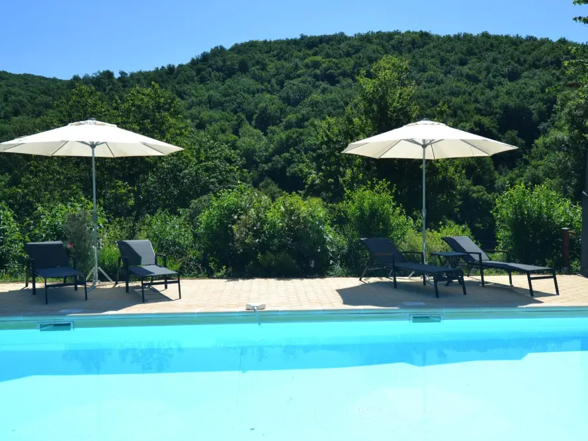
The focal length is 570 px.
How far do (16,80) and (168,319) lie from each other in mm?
30329

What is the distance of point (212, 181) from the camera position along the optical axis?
91.3 feet

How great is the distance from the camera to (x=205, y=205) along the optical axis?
18.6 meters

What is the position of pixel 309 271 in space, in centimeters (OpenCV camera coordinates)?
(25, 82, 921)

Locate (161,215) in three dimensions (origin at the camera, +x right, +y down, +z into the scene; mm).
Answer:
(-2661, -106, 11397)

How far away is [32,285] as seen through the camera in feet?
24.8

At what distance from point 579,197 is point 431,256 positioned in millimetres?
20928

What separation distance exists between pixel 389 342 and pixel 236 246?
12.9ft

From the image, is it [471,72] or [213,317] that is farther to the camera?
[471,72]

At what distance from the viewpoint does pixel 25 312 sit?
626cm

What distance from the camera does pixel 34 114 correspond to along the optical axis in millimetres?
28399

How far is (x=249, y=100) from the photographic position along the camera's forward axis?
35561mm

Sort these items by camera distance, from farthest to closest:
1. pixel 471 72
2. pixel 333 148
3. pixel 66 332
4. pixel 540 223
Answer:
pixel 471 72 → pixel 333 148 → pixel 540 223 → pixel 66 332

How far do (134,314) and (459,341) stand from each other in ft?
11.3

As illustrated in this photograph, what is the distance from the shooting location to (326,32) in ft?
132

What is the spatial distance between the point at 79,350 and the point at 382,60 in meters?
17.8

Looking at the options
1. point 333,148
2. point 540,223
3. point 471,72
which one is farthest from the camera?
point 471,72

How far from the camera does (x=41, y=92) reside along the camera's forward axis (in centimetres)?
2979

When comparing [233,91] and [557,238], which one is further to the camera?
[233,91]

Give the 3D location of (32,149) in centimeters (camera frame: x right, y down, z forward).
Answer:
(-353, -95, 767)

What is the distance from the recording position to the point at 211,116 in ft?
112

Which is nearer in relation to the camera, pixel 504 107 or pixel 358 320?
pixel 358 320

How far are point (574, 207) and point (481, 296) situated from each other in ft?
15.5
